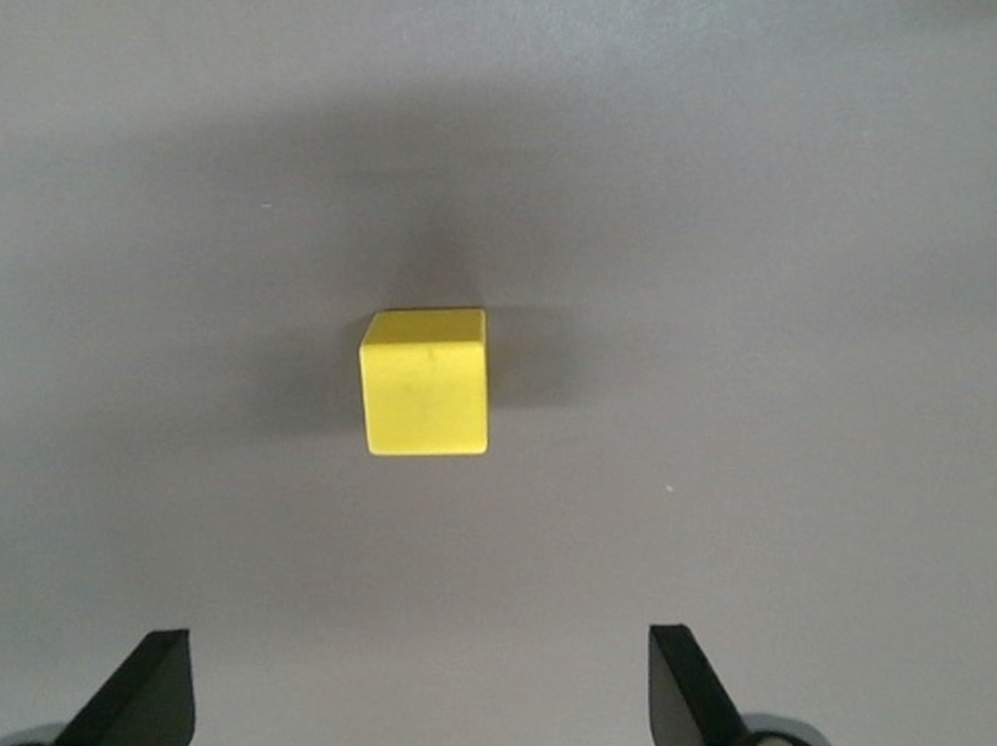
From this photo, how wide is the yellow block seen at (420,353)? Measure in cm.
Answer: 5.0 cm
